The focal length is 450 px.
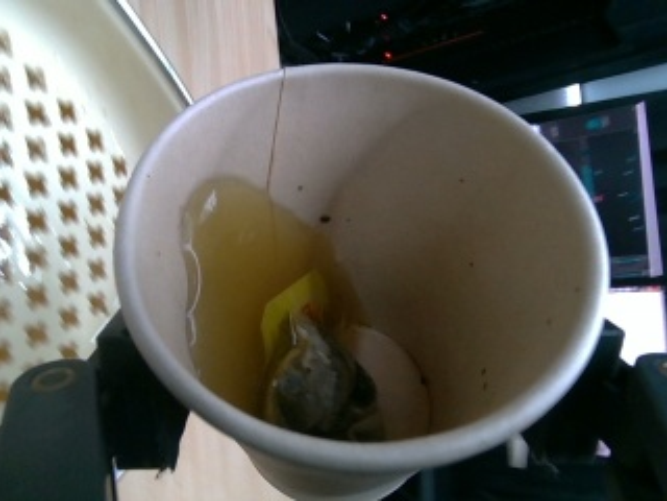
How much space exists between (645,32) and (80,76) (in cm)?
233.7

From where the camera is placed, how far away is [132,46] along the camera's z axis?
0.969ft

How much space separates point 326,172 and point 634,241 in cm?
202.7

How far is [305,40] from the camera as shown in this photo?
174.0 centimetres

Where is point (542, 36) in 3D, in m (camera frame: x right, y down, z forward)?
(0.917, -0.942, 2.055)

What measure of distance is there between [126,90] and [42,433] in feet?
0.939

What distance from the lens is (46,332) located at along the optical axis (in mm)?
231

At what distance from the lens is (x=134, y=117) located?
0.293 metres

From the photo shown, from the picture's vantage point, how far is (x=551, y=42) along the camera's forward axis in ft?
6.703

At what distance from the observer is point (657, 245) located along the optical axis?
69.99 inches

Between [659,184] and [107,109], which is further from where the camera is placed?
[659,184]

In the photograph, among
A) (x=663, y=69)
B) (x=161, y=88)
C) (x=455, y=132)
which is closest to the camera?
(x=455, y=132)

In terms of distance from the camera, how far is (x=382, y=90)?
0.090 metres

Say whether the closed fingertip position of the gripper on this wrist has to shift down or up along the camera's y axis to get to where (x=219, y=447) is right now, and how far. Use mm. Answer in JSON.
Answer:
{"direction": "down", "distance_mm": 147}

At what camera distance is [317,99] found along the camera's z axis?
0.091m

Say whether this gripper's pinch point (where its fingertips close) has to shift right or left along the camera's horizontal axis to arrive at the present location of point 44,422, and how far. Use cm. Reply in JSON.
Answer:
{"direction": "left", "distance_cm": 3.7}

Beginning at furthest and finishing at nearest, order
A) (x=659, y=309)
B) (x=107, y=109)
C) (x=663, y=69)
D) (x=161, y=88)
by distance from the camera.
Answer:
(x=663, y=69), (x=659, y=309), (x=161, y=88), (x=107, y=109)

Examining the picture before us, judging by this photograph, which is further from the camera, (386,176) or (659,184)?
(659,184)

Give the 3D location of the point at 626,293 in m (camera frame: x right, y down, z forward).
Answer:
(1.102, 0.161, 1.791)

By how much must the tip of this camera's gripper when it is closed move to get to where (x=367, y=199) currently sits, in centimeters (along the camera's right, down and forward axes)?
(0.8, -1.9, -0.2)

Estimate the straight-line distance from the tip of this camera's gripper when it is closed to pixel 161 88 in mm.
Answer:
269

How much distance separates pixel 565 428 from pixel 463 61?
2.268 metres

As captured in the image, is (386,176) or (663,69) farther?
(663,69)

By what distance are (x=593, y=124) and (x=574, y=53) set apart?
37.1cm

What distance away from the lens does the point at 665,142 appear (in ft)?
6.138

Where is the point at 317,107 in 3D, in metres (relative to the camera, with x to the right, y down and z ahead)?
(-0.003, -0.029, 0.092)

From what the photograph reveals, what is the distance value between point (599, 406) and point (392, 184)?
57 millimetres
